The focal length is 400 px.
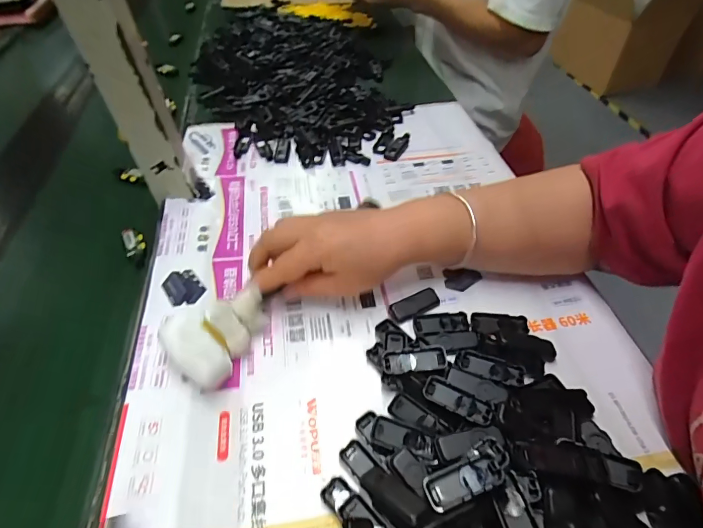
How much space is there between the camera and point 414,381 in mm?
290

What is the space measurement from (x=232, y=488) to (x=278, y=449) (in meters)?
0.036

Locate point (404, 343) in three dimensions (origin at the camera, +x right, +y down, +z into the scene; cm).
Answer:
(4.2, 6.3, 32.0)

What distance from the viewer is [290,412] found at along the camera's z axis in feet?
0.953

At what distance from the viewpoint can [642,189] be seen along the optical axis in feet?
0.929

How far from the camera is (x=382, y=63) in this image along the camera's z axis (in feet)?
2.281

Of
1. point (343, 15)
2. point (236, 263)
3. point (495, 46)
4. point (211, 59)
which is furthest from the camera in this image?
point (343, 15)

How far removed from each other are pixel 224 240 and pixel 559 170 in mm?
321

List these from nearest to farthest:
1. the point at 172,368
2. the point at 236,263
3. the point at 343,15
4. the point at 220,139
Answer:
the point at 172,368
the point at 236,263
the point at 220,139
the point at 343,15

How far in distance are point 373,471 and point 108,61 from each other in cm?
36.9

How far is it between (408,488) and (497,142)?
0.864m

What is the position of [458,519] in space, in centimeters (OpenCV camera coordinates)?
(6.0, 14.3, 22.6)

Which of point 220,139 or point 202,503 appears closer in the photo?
point 202,503

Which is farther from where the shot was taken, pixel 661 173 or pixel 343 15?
pixel 343 15

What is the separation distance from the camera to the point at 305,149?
510mm

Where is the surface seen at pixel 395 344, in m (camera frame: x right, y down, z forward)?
(0.034, 0.064, 0.319)

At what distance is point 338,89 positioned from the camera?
23.72 inches

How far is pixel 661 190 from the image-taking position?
0.271 m

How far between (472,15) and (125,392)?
0.830 m

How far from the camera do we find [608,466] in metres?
0.252

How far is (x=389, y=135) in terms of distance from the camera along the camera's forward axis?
53.6cm

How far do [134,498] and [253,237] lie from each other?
241 millimetres

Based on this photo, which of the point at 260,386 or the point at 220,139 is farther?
the point at 220,139
